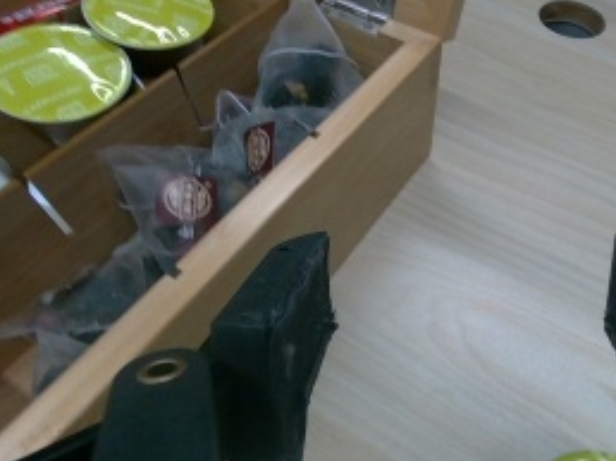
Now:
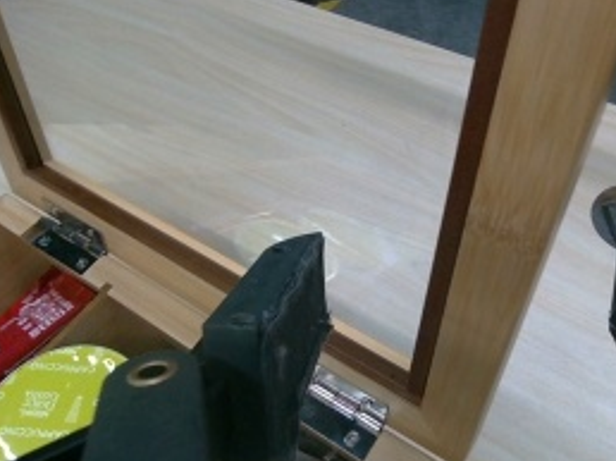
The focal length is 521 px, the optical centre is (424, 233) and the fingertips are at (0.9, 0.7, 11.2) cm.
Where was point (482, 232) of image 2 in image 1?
out of view
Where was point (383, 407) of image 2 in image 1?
[390, 1]
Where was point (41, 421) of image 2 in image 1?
[136, 0]
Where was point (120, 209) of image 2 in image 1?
out of view
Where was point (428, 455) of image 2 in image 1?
[422, 32]
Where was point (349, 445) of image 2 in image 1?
[365, 26]
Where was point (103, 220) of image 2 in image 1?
out of view
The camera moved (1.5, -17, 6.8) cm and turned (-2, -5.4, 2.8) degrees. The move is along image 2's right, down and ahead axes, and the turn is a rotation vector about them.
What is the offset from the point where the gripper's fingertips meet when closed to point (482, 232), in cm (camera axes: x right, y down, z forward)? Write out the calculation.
Match in image 1: out of view, so can't triangulate
Depth by eye ≈ 11.2 cm
Right of the camera = (x - centre x) × depth / focal length = (482 - 424) × 11.2 / 521 = 1.2 cm
Down from the camera = (y - centre y) × depth / focal length = (232 - 233) × 11.2 / 521 = 0.0 cm
Offset = (right, down, depth) - fingertips = (1.2, 0.0, 11.2) - (0.9, 0.7, 11.2) = (0.3, -0.7, 0.0) cm
Would the fingertips close on that exact spot? yes
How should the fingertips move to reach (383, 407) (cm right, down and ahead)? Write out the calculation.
Match in image 1: (390, 1)
Lens distortion: small
Without the rotation = (390, 1) rotated by (2, 5.4, -2.8) degrees = (427, -20)
Disparity in y = -20 - 407 = -427 px
Pixels from centre = -20 - 233 = -253 px
Depth = (focal length × move down - pixels from centre × move ahead) / disparity = (521 × (-17) - (-253) × 6.8) / (-427) = (-8857 - (-1720.4)) / (-427) = -7136.6 / (-427) = 16.7 cm
Right of the camera = (x - centre x) × depth / focal length = (383 - 424) × 16.7 / 521 = -1.3 cm
Down from the camera = (y - centre y) × depth / focal length = (407 - 233) × 16.7 / 521 = 5.6 cm
Offset = (right, down, depth) - fingertips = (-1.3, 5.6, 16.7) - (0.9, 0.7, 11.2) = (-2.2, 4.9, 5.5) cm
Would the fingertips close on that exact spot? no
